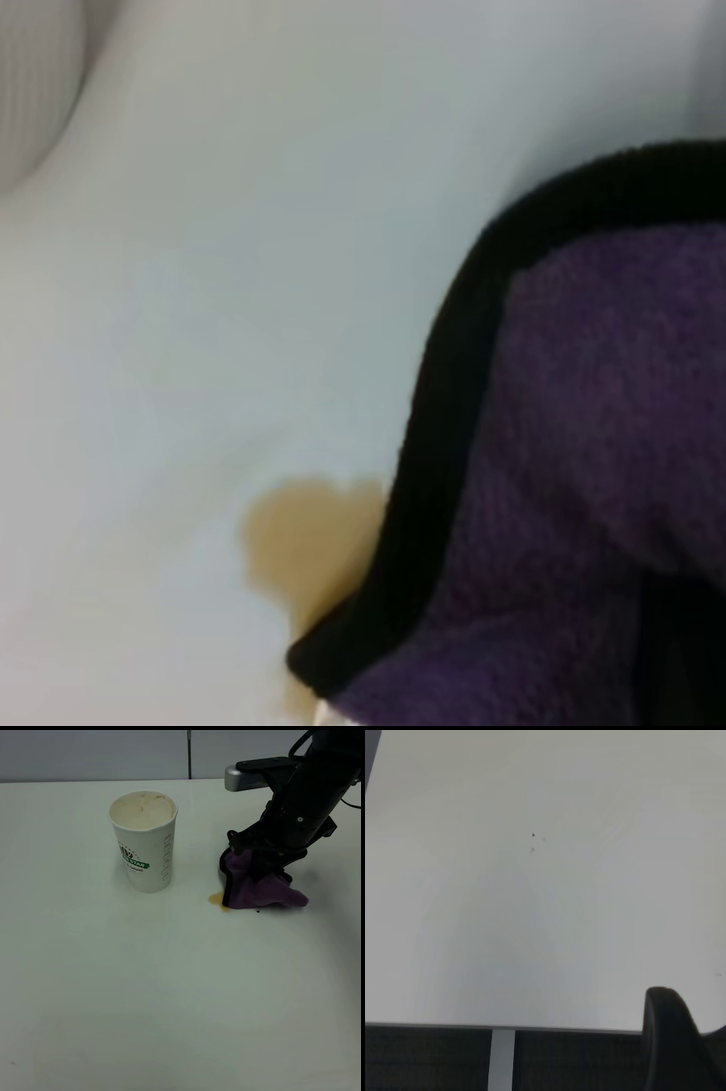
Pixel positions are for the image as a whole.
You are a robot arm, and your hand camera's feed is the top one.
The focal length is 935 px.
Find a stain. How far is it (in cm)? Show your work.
Pixel: (308, 535)
Endpoints: (255, 588), (382, 483)
Size in pixels = √((382 - 255)² + (588 - 483)²) = 165 px
Physical size ≈ 2.7 cm
Depth = focal length × physical size / size in pixels = 935 × 2.7 / 165 = 15.3 cm
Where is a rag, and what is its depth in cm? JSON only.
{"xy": [661, 441], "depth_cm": 11.2}
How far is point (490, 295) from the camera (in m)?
0.124
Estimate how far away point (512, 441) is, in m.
0.120
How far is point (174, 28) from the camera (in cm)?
14.6
